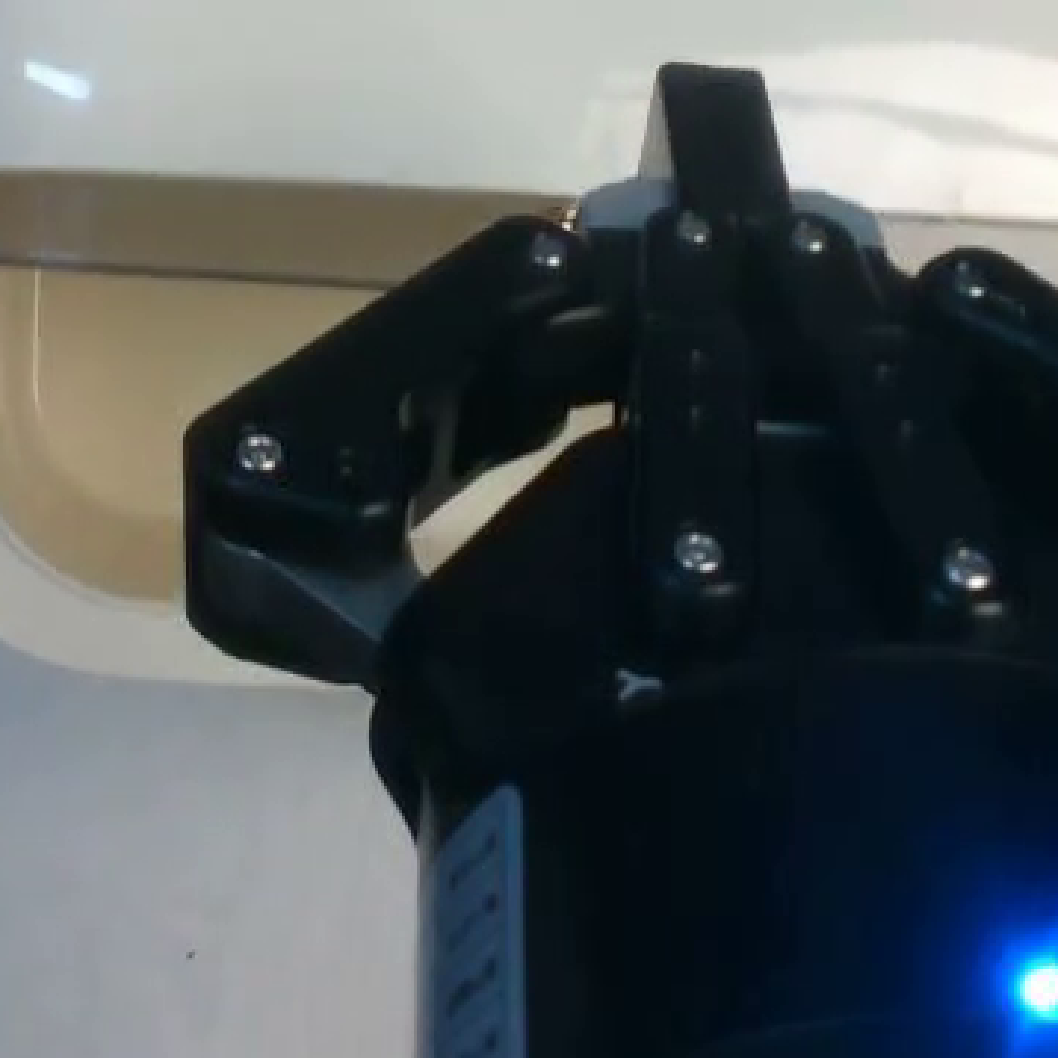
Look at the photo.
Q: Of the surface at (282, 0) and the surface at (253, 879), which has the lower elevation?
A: The surface at (253, 879).
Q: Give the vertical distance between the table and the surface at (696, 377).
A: About 0.458 m.
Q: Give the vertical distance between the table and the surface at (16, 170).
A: About 0.263 m.
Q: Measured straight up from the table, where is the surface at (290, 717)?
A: About 0.000 m.
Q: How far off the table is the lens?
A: About 0.614 m.
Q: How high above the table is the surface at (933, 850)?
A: About 0.504 m.
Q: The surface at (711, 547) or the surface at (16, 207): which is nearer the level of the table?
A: The surface at (16, 207).
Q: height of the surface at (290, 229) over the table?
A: About 0.266 m.
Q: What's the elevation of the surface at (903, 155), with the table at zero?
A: About 0.260 m.
